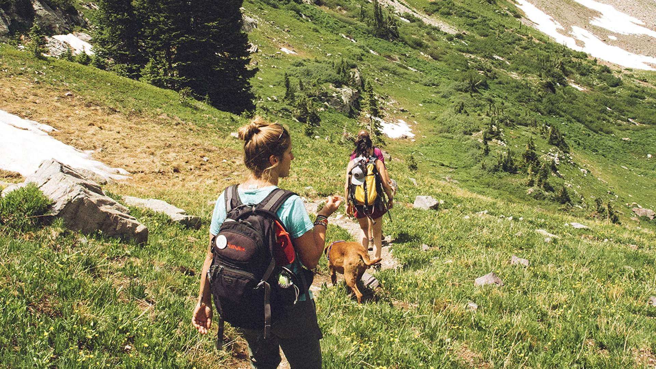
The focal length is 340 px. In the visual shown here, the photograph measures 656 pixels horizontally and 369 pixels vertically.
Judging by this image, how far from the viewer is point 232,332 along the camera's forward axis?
379 centimetres

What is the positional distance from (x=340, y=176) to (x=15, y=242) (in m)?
11.1

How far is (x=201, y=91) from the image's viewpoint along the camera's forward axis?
20.8m

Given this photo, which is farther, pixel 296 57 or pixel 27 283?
pixel 296 57

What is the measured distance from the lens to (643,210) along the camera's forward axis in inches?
1075

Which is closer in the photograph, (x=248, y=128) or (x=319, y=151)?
(x=248, y=128)

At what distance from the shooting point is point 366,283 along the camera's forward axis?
548 centimetres

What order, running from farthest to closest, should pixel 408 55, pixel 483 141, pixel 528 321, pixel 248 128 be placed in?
pixel 408 55 → pixel 483 141 → pixel 528 321 → pixel 248 128

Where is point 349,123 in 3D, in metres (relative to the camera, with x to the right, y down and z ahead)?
(1.93, -5.58, 31.17)

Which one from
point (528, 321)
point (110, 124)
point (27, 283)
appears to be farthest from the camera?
point (110, 124)

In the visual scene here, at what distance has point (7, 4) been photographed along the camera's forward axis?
2248 cm

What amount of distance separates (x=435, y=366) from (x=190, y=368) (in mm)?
2426

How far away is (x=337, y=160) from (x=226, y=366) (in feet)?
46.7

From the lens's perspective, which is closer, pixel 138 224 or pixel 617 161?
pixel 138 224

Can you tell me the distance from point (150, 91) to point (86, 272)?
56.6 ft

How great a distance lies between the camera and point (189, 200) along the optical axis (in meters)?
9.27

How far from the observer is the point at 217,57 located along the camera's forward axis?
67.4ft

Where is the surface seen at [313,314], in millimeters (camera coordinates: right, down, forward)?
(-109, 953, 2477)

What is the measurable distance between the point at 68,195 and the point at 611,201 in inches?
1405

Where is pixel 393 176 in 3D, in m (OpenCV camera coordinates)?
(3.05, -0.38, 15.86)

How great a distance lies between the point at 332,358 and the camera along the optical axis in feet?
11.6

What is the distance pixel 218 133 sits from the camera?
16.7 metres

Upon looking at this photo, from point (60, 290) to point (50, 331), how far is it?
677 millimetres
